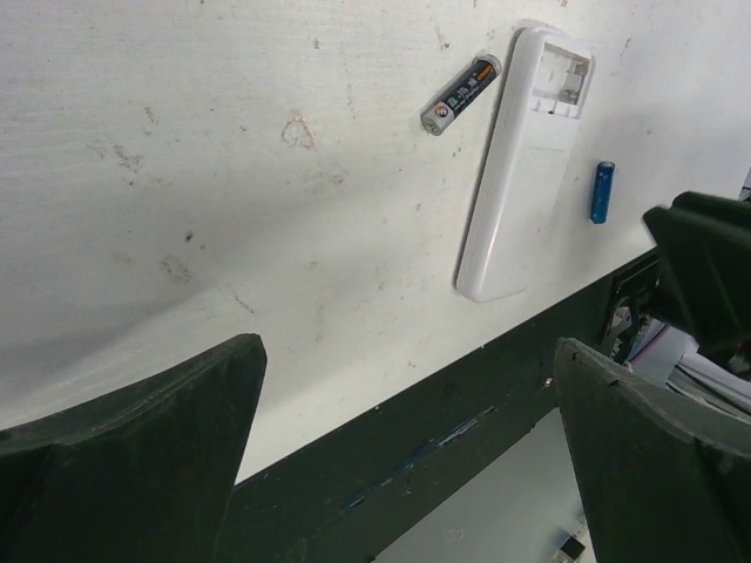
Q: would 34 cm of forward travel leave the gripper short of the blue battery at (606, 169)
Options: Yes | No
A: No
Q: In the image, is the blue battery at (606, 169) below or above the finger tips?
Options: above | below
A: above
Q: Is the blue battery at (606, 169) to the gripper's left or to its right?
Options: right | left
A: right
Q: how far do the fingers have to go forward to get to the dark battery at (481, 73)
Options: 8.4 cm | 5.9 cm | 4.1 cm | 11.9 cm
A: 11.9 cm
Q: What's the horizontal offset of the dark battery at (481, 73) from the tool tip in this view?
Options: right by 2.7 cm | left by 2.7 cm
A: right by 2.7 cm
